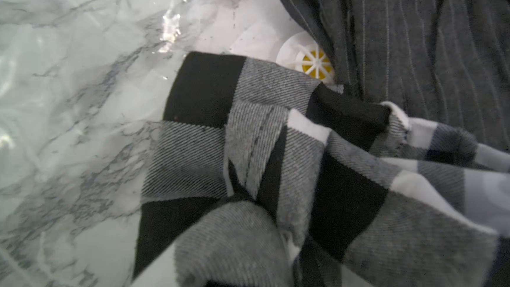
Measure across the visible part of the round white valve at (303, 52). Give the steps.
True size ≈ 3.6 cm
Edges: (283, 44), (330, 63)
Size in pixels = sqrt((330 - 283)^2 + (63 - 44)^2) = 51 px
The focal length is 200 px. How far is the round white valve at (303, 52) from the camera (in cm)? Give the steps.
Distance = focal length * true size / size in pixels = 200 * 3.6 / 51 = 14.1 cm
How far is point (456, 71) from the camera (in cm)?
12.7
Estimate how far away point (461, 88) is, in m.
0.123
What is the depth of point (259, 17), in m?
0.146
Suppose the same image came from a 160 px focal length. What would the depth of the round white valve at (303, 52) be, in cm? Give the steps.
Distance = focal length * true size / size in pixels = 160 * 3.6 / 51 = 11.3 cm
